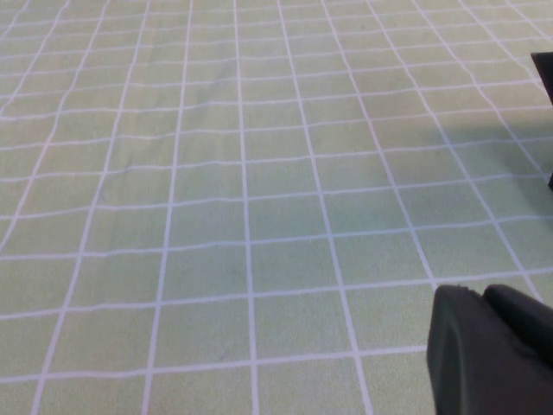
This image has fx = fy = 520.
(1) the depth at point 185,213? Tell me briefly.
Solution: Roughly 33.1 centimetres from the viewpoint.
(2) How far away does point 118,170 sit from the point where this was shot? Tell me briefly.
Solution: Point 118,170 sits about 36.6 centimetres away.
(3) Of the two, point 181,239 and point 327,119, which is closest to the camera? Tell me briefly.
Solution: Point 181,239 is in front.
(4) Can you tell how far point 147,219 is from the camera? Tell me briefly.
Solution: That's 32.8 centimetres.
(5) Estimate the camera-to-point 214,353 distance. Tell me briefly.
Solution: 25.4 centimetres from the camera.
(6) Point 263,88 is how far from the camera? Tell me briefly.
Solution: The camera is 44.3 centimetres from point 263,88.
